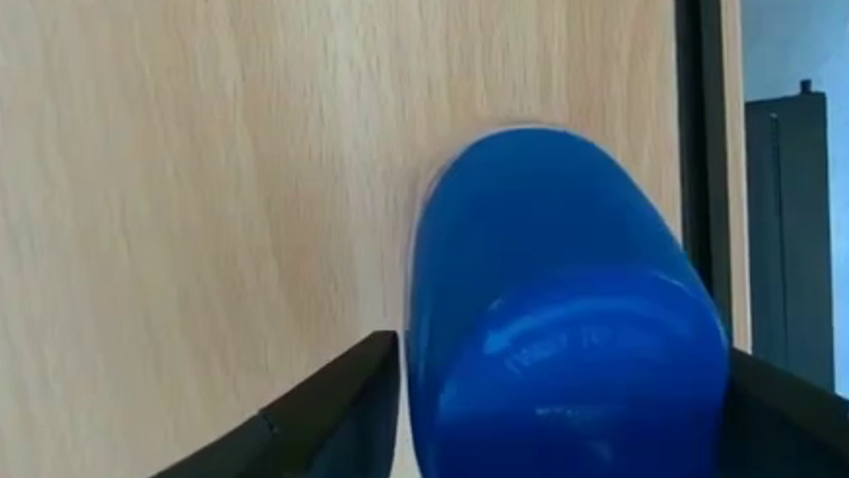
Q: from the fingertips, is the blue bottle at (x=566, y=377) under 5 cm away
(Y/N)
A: Y.
